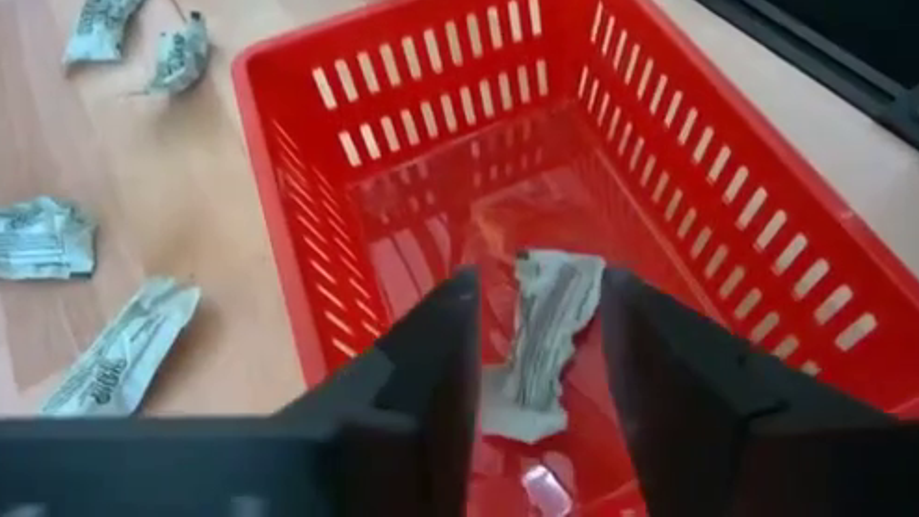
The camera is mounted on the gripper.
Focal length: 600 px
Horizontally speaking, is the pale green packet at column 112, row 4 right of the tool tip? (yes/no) No
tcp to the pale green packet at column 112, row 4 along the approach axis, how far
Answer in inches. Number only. 7.6
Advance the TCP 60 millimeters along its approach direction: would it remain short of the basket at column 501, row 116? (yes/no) Yes
